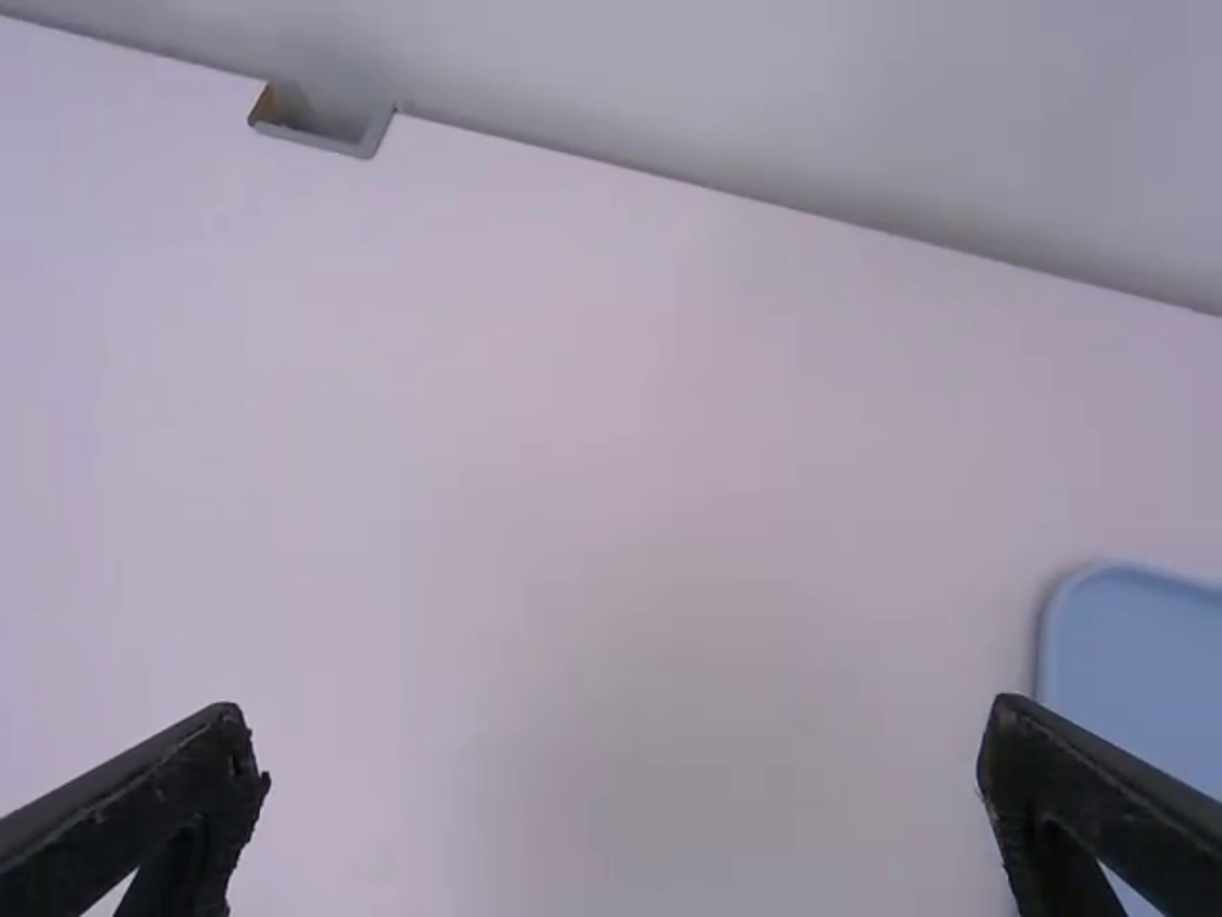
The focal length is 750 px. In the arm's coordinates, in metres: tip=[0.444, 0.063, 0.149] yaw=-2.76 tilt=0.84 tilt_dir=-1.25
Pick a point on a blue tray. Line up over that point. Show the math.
Blue tray: at (1131, 635)
Where the gripper would land: (588, 760)
Offset right in the image ≈ 0.210 m
Offset up in the image ≈ 0.044 m
Image right, in the arm's axes = (cos(yaw), sin(yaw)) = (cos(-2.76), sin(-2.76)) = (-0.928, -0.372)
Image up, in the arm's axes = (-sin(yaw), cos(yaw)) = (0.372, -0.928)
Move = offset right × image right + offset up × image up = 0.210 × (-0.928, -0.372) + 0.044 × (0.372, -0.928) = (-0.179, -0.119) m
Goal = tip + move = (0.444, 0.063) + (-0.179, -0.119) = (0.265, -0.056) m
Length of the move = √((-0.179)² + (-0.119)²) = 0.215 m
Lined up to begin with (within 0.02 m)? 0.215 ≥ 0.02, so no
